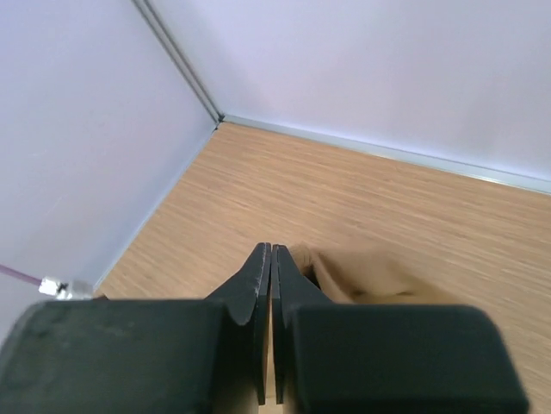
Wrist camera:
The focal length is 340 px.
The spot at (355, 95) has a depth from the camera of 0.64 metres.
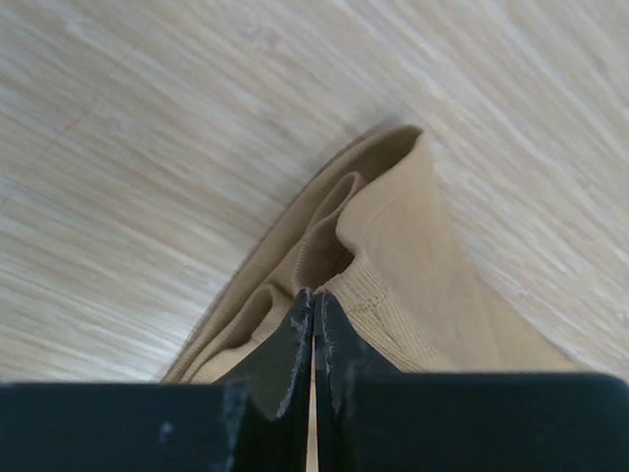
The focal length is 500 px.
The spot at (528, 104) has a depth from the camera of 0.24 metres.
